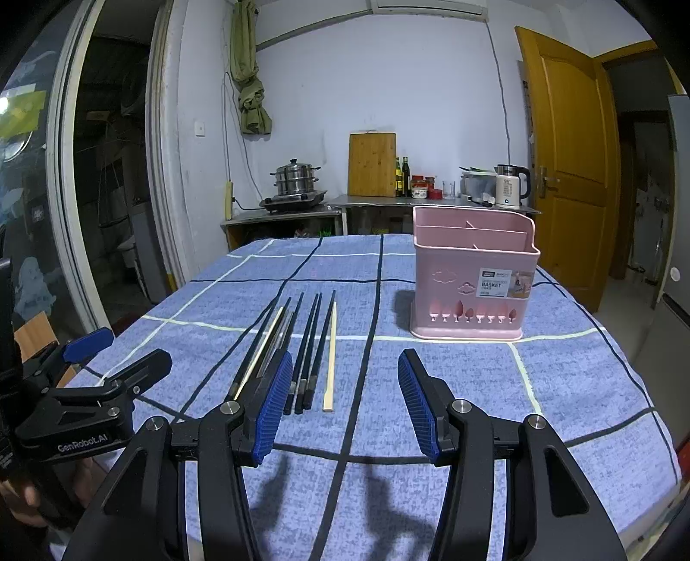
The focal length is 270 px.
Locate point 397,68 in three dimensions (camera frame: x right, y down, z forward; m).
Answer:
(0.369, -1.487, 1.294)

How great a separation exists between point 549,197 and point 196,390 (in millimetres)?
1764

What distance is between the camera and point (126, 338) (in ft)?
1.044

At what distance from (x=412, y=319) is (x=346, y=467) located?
212 mm

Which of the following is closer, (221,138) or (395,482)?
(395,482)

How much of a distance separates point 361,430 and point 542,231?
164.0 cm

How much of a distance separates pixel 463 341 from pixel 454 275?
3.11 inches

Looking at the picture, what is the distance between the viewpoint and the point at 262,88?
1.418 m

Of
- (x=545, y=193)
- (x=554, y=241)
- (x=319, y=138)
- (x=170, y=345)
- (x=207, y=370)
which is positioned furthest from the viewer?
(x=319, y=138)

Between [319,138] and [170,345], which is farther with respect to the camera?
[319,138]

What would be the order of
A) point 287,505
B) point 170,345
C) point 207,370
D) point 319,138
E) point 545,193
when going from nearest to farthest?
point 287,505 < point 207,370 < point 170,345 < point 545,193 < point 319,138

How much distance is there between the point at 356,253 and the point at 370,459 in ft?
1.567

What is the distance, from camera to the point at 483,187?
4.422 feet

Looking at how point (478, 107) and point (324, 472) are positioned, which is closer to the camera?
point (324, 472)

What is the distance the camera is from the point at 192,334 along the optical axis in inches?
13.11

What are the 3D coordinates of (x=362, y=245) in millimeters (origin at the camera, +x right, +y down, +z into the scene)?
(49, -109, 643)

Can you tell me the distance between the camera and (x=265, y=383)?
0.294 feet

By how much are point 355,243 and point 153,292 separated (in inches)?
76.83

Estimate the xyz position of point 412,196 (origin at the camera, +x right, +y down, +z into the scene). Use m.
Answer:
(0.432, -0.575, 1.532)

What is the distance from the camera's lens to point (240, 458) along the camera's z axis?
0.200 ft

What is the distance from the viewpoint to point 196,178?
47.09 inches

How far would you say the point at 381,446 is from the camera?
6.90 inches

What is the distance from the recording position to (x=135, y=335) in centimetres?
32.9
